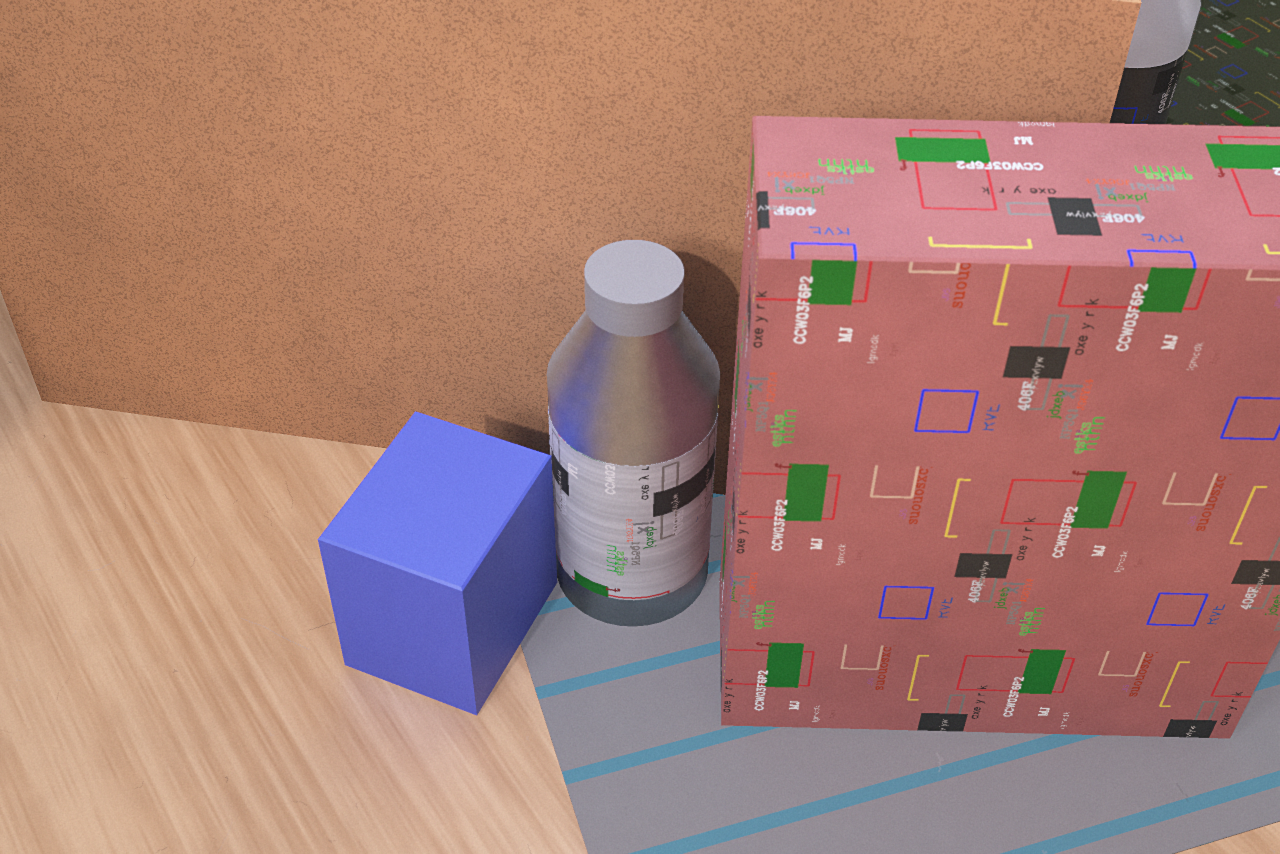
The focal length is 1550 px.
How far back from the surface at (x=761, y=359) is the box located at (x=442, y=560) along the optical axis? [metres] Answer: 0.081 metres
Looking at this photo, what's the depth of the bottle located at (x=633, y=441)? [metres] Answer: 0.478 metres
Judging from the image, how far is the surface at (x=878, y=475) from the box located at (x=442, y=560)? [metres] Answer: 0.139 metres
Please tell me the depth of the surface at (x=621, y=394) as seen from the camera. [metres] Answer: 0.472 metres
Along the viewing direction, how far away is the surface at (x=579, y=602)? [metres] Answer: 0.546 metres
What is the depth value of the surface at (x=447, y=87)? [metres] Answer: 0.479 metres
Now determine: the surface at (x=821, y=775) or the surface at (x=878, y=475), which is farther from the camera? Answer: The surface at (x=821, y=775)
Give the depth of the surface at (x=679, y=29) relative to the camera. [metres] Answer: 0.451 metres
